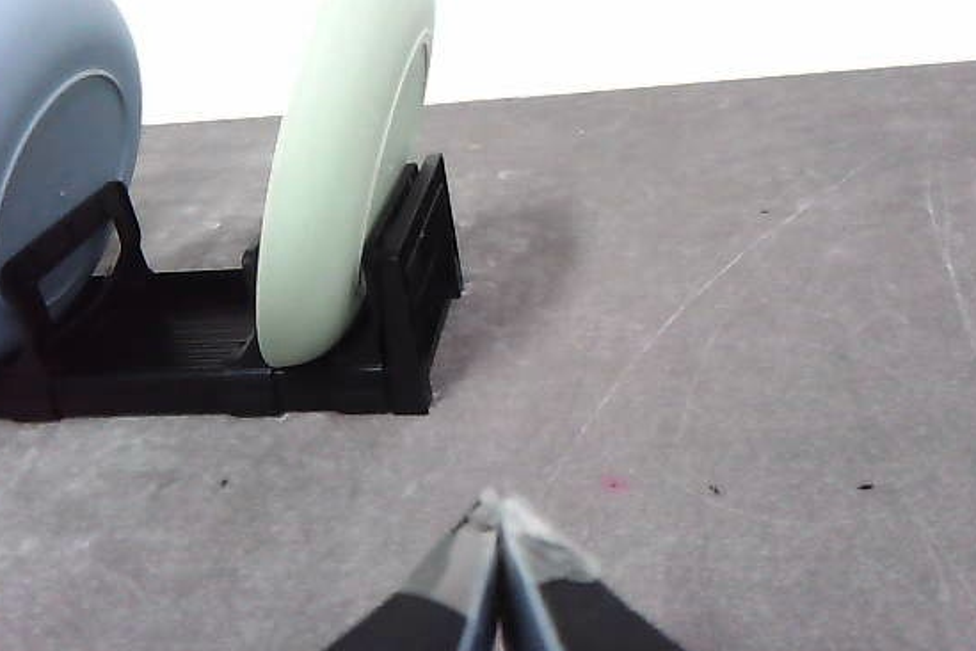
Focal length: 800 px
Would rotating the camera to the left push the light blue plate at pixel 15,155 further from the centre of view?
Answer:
no
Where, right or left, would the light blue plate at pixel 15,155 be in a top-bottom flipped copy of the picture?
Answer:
left
